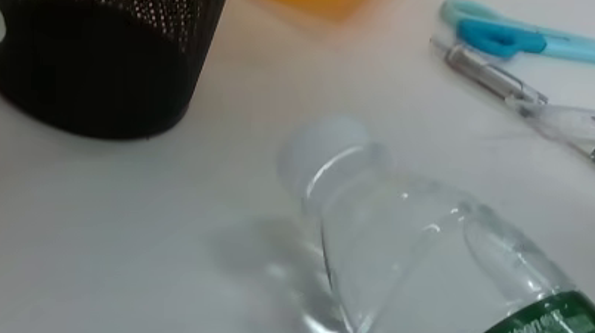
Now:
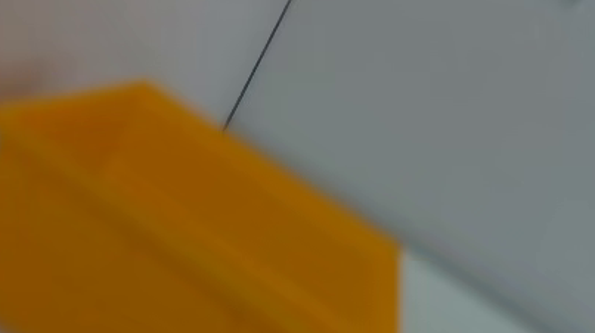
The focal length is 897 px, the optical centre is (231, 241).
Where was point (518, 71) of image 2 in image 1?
out of view
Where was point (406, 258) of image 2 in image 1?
out of view
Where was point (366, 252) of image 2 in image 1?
out of view
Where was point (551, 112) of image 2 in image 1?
out of view
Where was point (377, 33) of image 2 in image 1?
out of view
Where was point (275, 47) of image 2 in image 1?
out of view
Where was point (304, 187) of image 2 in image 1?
out of view
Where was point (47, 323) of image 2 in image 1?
out of view
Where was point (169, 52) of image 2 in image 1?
out of view
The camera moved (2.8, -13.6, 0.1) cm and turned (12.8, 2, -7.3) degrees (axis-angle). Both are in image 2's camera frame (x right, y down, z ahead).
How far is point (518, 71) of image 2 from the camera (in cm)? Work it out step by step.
In image 1: out of view, so can't triangulate
Depth ≈ 74.6 cm
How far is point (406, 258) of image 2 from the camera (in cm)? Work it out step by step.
In image 1: out of view, so can't triangulate
Depth ≈ 78.2 cm
